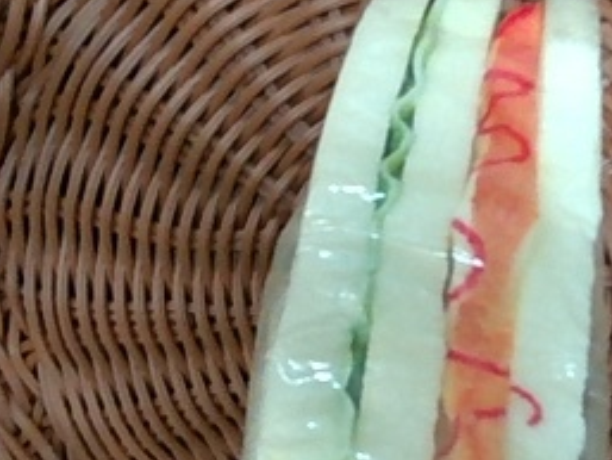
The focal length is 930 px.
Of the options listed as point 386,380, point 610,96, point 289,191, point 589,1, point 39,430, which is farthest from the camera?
point 39,430

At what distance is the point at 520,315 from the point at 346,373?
29 mm

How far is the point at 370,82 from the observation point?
172 millimetres

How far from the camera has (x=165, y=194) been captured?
0.225 m

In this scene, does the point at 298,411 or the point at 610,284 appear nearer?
the point at 298,411

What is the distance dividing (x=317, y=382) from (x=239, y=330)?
0.291ft

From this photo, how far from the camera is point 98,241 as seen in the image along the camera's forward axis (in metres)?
0.232

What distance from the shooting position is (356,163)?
0.162 metres

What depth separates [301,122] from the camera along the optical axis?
215mm

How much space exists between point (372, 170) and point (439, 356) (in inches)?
1.45

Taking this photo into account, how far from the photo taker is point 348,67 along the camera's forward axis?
0.575 ft

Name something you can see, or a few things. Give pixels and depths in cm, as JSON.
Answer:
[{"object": "basket", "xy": [22, 141], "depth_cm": 23.1}]

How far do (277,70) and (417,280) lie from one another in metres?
0.083

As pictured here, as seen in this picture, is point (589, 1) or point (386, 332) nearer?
point (386, 332)

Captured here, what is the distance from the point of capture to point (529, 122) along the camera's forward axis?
0.529 feet

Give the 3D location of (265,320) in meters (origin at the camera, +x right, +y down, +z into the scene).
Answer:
(-0.007, 0.017, 0.174)

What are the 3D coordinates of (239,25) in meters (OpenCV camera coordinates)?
(-0.014, -0.046, 0.213)

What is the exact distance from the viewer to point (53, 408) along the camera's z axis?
0.242 metres
